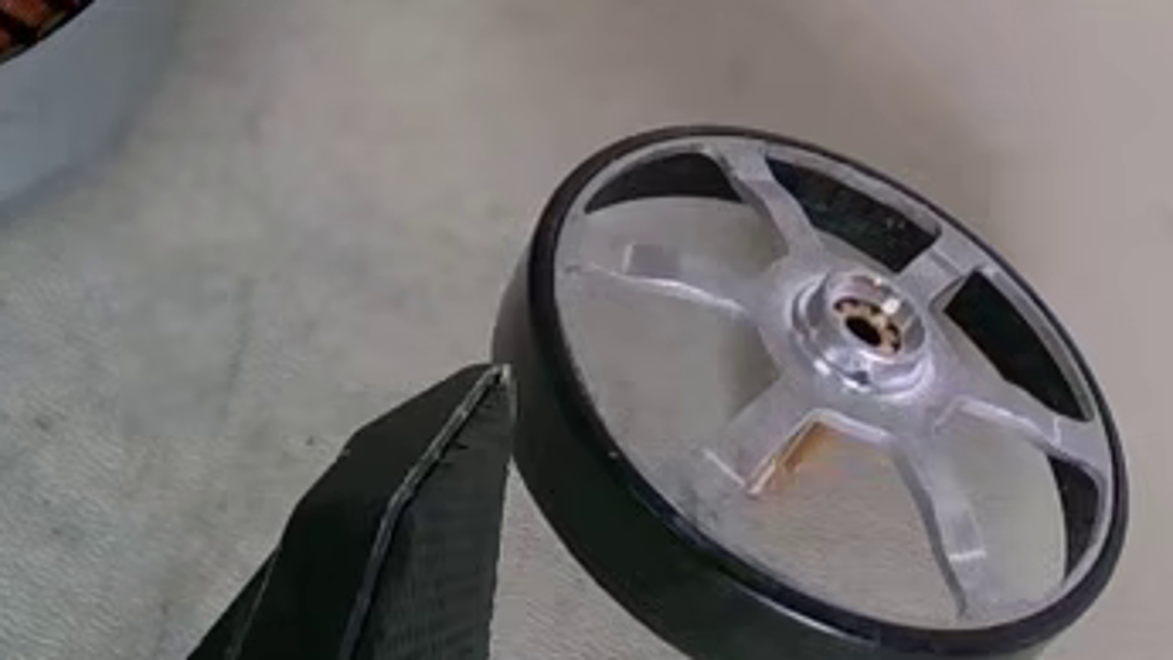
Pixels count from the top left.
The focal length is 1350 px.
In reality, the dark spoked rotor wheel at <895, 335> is 7.3 cm wide.
